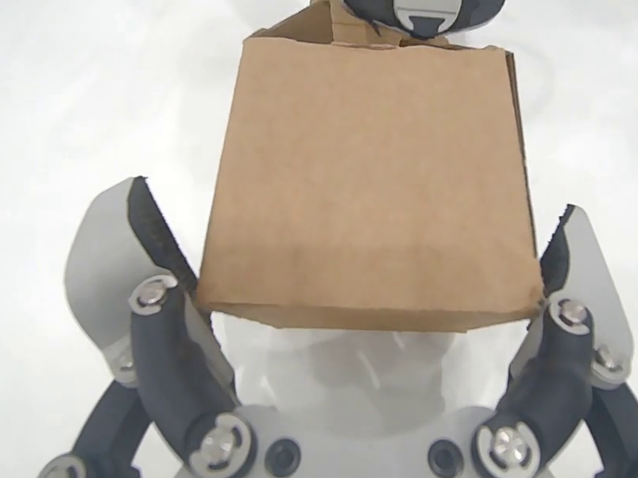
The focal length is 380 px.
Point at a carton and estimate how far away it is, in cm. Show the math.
Pixel: (369, 162)
Opposite edges: (224, 145), (530, 201)
Size in the image = √((530 - 224)² + (201 - 145)²) = 311 px
Physical size ≈ 8.3 cm
Depth = focal length × physical size / size in the image = 380 × 8.3 / 311 = 10.1 cm
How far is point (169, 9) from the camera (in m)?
0.228
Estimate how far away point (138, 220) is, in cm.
8.8
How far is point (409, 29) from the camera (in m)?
0.123
